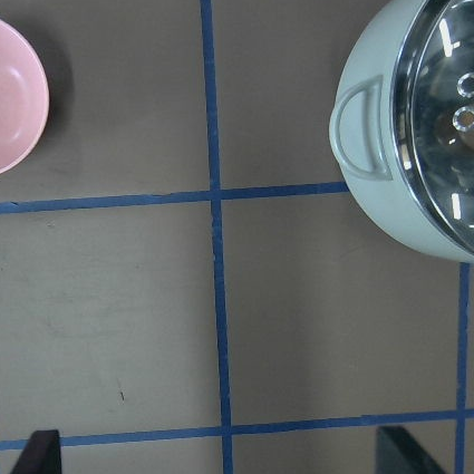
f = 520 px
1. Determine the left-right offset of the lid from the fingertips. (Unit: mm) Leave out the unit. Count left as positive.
-226
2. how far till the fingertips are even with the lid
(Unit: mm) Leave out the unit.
285
